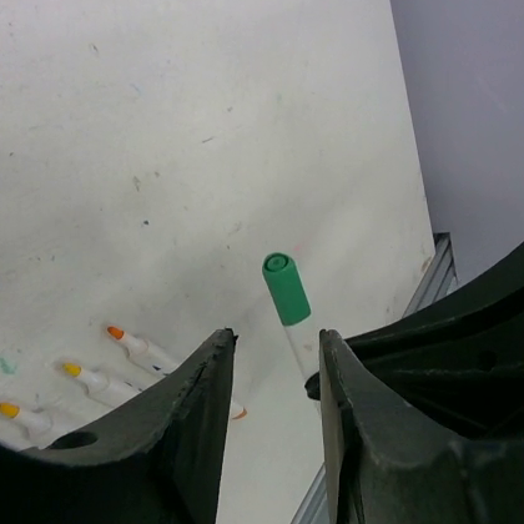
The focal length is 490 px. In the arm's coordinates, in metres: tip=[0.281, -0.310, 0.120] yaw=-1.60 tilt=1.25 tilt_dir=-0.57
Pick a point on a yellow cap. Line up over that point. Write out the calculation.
Yellow cap: at (9, 409)
Spot straight below the gripper: (64, 326)
Offset right in the image ≈ -0.023 m
Offset up in the image ≈ -0.032 m
Image right, in the arm's axes = (cos(yaw), sin(yaw)) = (cos(-1.60), sin(-1.60)) = (-0.029, -1.000)
Image up, in the arm's axes = (-sin(yaw), cos(yaw)) = (1.000, -0.029)
Move = offset right · image right + offset up · image up = -0.023 · (-0.029, -1.000) + (-0.032) · (1.000, -0.029) = (-0.031, 0.024) m
Goal = tip + move = (0.281, -0.310) + (-0.031, 0.024) = (0.250, -0.286) m
Length of the move = √((-0.031)² + 0.024²) = 0.039 m
Already lined up (within 0.02 m)? 0.039 ≥ 0.02, so no
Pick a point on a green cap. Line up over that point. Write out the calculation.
Green cap: at (281, 275)
Spot straight below the gripper: (64, 326)
Offset right in the image ≈ 0.019 m
Offset up in the image ≈ 0.020 m
Image right, in the arm's axes = (cos(yaw), sin(yaw)) = (cos(-1.60), sin(-1.60)) = (-0.029, -1.000)
Image up, in the arm's axes = (-sin(yaw), cos(yaw)) = (1.000, -0.029)
Move = offset right · image right + offset up · image up = 0.019 · (-0.029, -1.000) + 0.020 · (1.000, -0.029) = (0.019, -0.020) m
Goal = tip + move = (0.281, -0.310) + (0.019, -0.020) = (0.300, -0.330) m
Length of the move = √(0.019² + (-0.020)²) = 0.028 m
Already lined up (within 0.02 m)? 0.028 ≥ 0.02, so no
